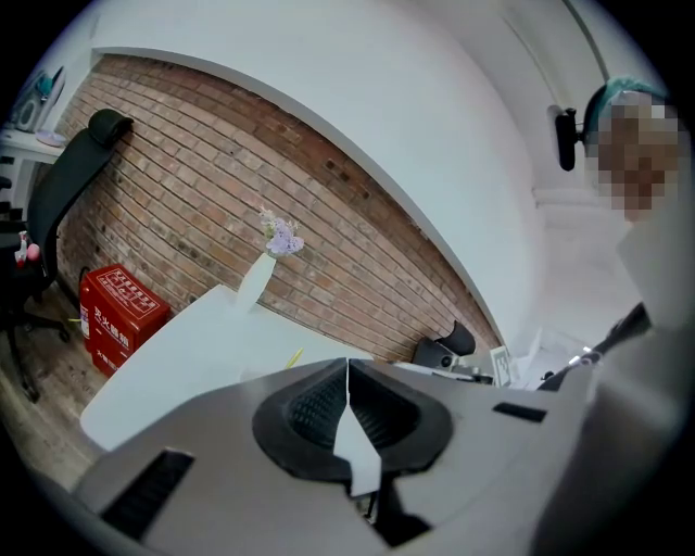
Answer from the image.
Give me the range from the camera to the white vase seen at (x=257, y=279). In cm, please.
49.2 cm
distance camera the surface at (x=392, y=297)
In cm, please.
85.0 cm
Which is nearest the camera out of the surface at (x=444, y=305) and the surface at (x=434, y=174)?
The surface at (x=434, y=174)
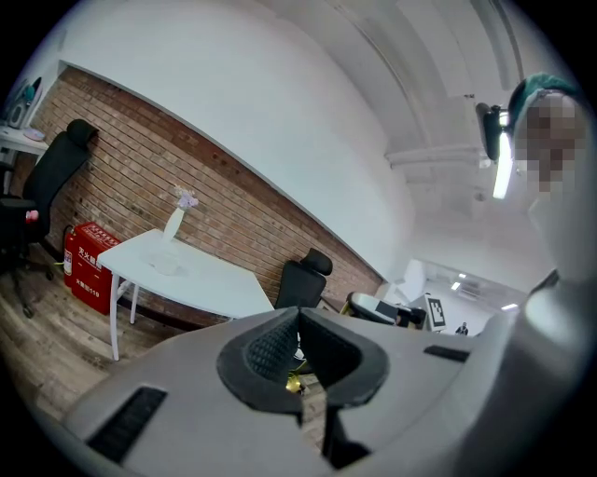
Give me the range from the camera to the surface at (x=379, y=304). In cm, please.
19.3 cm
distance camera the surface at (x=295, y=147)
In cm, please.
99.1 cm
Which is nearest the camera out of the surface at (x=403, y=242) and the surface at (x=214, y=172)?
The surface at (x=214, y=172)
